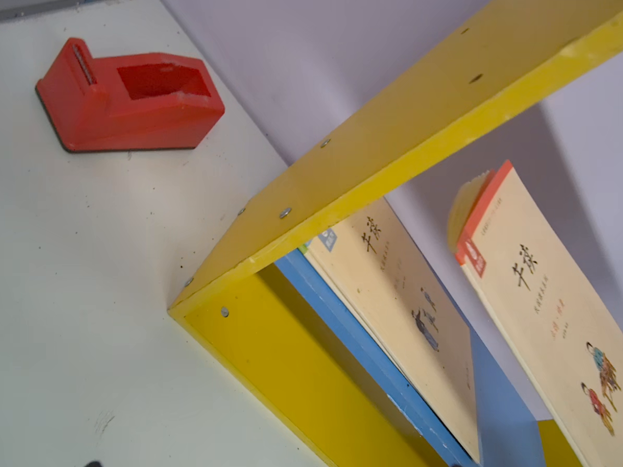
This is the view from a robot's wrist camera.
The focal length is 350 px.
The physical length of the red tape dispenser at pixel (139, 100) comes to roughly 6 inches.
